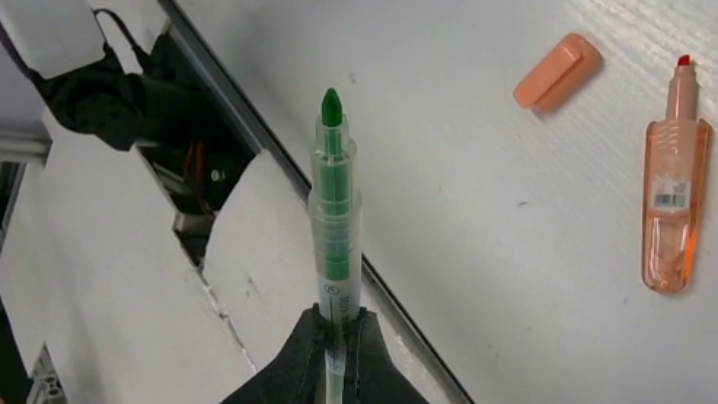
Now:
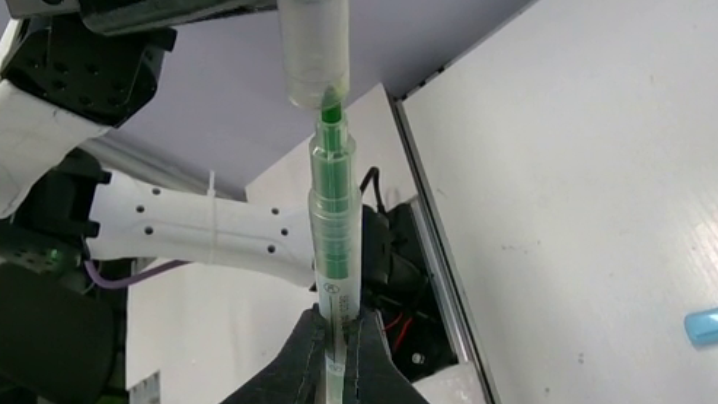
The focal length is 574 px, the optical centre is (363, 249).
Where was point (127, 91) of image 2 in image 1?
moved
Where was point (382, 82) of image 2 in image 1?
out of view
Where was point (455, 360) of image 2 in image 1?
[251, 157]
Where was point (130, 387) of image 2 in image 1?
[31, 373]
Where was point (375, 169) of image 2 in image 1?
[122, 17]
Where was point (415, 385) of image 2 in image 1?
[228, 205]
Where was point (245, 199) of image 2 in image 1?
[49, 131]
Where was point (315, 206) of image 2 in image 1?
moved
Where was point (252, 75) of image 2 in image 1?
out of view
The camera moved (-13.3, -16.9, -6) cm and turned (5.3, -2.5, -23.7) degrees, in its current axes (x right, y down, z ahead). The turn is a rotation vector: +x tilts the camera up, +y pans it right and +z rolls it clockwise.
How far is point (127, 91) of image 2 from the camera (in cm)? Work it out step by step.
Same point in image 1: it moved, so can't triangulate
Estimated depth ≈ 26.1 cm
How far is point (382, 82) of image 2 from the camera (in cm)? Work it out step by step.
Same point in image 1: out of view, so can't triangulate
Estimated depth ≈ 76.1 cm
